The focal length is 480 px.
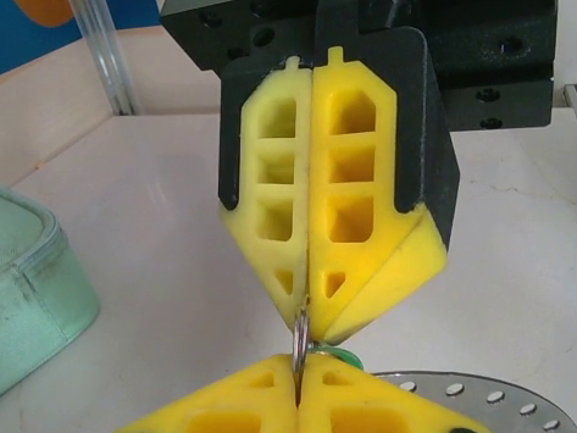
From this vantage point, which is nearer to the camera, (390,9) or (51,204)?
(390,9)

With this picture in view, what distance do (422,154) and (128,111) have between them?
0.86 metres

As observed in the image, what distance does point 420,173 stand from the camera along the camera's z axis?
96 millimetres

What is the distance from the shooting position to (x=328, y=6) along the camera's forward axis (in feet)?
0.35

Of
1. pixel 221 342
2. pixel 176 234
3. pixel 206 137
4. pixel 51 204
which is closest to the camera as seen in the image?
pixel 221 342

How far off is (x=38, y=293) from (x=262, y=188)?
0.30 m

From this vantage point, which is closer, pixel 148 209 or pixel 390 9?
pixel 390 9

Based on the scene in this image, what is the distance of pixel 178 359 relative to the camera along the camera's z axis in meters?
0.35

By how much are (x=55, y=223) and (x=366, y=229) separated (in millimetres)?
330

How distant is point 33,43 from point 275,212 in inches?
29.96

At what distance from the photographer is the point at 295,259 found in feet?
0.35

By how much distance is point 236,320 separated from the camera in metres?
0.38

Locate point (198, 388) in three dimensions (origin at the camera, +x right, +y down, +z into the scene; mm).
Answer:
(-62, 117, 330)

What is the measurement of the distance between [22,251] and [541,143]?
0.51m

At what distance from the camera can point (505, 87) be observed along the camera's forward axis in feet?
0.43

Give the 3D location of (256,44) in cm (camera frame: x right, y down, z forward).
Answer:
(-0.8, -4.5, 12.4)

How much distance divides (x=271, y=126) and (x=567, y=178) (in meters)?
0.43

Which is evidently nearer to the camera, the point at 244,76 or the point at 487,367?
the point at 244,76

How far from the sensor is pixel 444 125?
0.12 m

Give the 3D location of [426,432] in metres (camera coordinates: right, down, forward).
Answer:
(0.019, 0.029, 0.066)

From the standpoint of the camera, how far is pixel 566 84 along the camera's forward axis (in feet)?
2.07

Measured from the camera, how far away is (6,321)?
0.34 meters

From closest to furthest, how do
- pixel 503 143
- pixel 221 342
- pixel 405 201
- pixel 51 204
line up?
pixel 405 201
pixel 221 342
pixel 503 143
pixel 51 204
